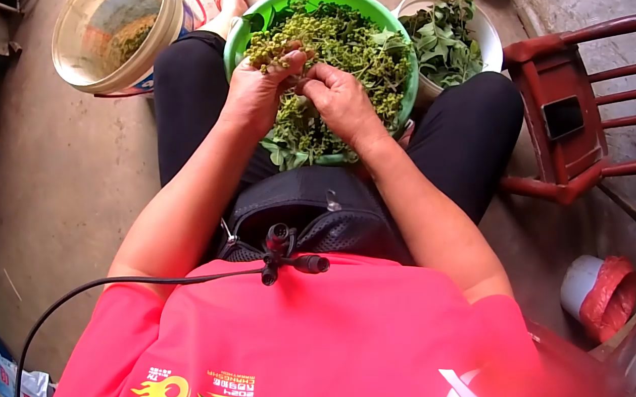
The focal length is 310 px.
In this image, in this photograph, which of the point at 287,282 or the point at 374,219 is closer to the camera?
the point at 287,282

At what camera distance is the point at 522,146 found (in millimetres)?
811

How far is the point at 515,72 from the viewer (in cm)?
56.4

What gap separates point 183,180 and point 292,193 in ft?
0.390

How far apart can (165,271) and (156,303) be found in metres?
0.051

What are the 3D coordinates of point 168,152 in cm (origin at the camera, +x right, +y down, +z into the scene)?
(-21.0, -6.9, 40.1)

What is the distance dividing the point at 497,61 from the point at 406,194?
18.89 inches

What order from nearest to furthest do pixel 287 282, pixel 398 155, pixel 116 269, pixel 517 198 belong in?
pixel 287 282
pixel 116 269
pixel 398 155
pixel 517 198

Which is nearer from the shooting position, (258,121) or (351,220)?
(351,220)

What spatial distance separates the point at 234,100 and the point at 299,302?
0.238m

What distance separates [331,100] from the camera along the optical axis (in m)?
0.338

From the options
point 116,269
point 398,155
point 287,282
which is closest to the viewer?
point 287,282

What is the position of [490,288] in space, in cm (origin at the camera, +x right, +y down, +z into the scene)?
(18.3, 9.0, 27.9)

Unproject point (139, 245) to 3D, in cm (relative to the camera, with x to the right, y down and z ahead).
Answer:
(-18.4, 4.7, 28.0)

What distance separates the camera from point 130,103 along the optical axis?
2.560 feet

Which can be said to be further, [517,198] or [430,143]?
[517,198]

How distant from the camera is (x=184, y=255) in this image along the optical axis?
29.5cm

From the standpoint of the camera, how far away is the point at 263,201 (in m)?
0.311

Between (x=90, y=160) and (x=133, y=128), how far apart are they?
19.8 centimetres

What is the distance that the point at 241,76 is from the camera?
0.341m

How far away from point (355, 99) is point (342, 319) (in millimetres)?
240

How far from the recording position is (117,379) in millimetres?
143

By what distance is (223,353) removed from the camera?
16.7 cm
